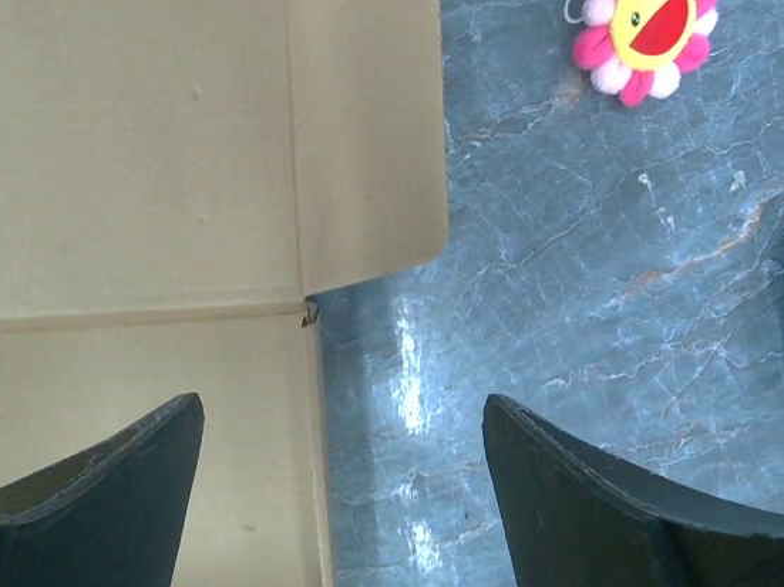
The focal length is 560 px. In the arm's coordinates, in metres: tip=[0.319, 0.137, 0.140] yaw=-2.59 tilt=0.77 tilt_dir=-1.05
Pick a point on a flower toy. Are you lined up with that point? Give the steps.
Flower toy: at (643, 29)
Where the gripper would land if it went straight down: (337, 347)
Offset right in the picture ~ 0.136 m
Offset up in the picture ~ 0.142 m
Picture right, in the arm's axes = (cos(yaw), sin(yaw)) = (cos(-2.59), sin(-2.59)) = (-0.852, -0.524)
Picture up, in the arm's axes = (-sin(yaw), cos(yaw)) = (0.524, -0.852)
Move = offset right * picture right + offset up * picture up = 0.136 * (-0.852, -0.524) + 0.142 * (0.524, -0.852) = (-0.041, -0.192) m
New position = tip + move = (0.319, 0.137) + (-0.041, -0.192) = (0.278, -0.055) m
Length of the move = sqrt((-0.041)**2 + (-0.192)**2) = 0.196 m
Lined up (within 0.02 m)? 0.196 >= 0.02, so no
